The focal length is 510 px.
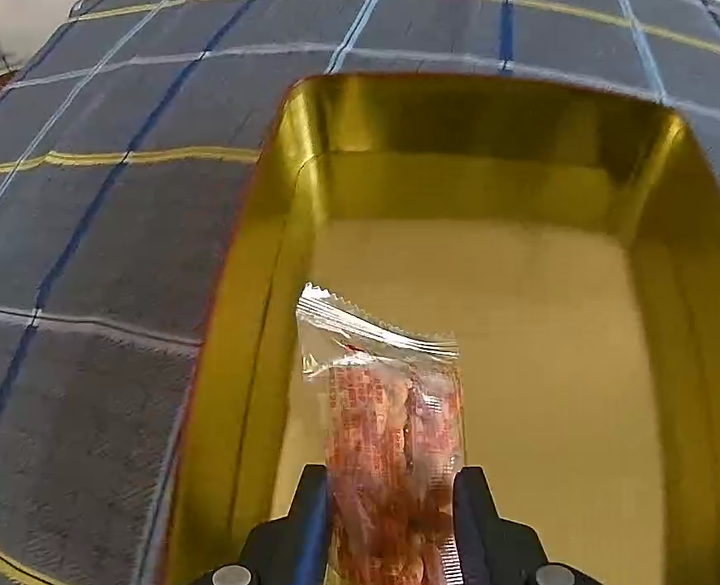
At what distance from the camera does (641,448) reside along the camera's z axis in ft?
0.527

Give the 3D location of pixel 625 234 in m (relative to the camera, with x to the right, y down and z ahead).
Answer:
(0.122, -0.030, 0.214)

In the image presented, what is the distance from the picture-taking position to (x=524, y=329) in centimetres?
19.1

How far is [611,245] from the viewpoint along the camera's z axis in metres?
0.210

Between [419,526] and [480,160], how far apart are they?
18.0cm

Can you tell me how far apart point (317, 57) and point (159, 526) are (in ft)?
0.923

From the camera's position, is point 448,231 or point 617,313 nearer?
point 617,313

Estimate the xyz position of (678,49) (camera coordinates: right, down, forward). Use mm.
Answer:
(241, -200, 311)

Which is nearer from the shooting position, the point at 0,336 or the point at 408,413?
the point at 408,413

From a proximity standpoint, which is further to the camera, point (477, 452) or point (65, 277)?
point (65, 277)

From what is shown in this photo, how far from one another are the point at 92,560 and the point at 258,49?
317 millimetres

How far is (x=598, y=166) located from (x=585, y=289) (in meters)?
0.072

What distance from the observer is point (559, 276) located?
0.203 m

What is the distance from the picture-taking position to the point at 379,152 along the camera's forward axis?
23.9cm

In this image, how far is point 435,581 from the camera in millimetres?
103

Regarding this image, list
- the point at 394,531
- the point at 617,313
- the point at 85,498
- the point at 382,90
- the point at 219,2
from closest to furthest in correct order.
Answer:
1. the point at 394,531
2. the point at 85,498
3. the point at 617,313
4. the point at 382,90
5. the point at 219,2

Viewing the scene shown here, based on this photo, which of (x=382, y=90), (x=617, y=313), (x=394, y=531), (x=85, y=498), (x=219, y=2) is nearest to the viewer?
(x=394, y=531)

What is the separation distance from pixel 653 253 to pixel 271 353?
0.173m

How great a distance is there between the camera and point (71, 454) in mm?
175

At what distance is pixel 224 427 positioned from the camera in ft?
0.490

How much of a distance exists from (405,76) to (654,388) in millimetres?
163

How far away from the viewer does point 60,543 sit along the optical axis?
15.5cm

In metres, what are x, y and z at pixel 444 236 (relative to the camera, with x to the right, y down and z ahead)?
(0.036, -0.024, 0.218)
